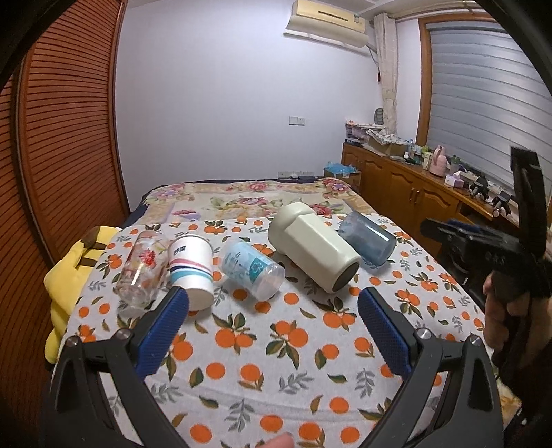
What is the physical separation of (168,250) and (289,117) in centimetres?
208.9

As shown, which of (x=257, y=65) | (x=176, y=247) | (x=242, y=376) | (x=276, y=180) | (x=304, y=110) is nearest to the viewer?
(x=242, y=376)

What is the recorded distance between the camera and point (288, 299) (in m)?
0.277

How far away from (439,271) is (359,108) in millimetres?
2356

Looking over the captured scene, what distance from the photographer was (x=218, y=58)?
4.851 feet

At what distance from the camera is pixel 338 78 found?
5.951 feet

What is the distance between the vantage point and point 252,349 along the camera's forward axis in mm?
208

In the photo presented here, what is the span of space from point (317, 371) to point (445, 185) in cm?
149.4

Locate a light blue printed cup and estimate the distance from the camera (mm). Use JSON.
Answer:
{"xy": [249, 269], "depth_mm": 255}

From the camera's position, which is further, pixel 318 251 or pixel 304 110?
pixel 304 110

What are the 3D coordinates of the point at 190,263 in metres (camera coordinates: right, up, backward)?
(-0.102, -0.042, -0.242)

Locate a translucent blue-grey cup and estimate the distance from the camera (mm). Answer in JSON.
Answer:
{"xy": [367, 241], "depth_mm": 337}

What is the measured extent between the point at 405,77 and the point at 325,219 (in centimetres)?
221.7

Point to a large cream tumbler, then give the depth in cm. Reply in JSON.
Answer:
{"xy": [312, 250], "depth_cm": 27.8}

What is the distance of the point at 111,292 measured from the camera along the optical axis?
0.241 m

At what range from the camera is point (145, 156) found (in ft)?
5.884

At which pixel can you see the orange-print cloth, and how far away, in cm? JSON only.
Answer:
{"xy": [262, 345], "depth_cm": 21.4}

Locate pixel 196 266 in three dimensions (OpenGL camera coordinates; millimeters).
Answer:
(-94, -46, -241)

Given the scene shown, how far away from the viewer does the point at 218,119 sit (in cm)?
181.9

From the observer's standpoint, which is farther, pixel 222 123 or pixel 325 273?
pixel 222 123

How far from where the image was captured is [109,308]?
0.710ft

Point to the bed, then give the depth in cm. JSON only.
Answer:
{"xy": [276, 379], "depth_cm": 17.8}
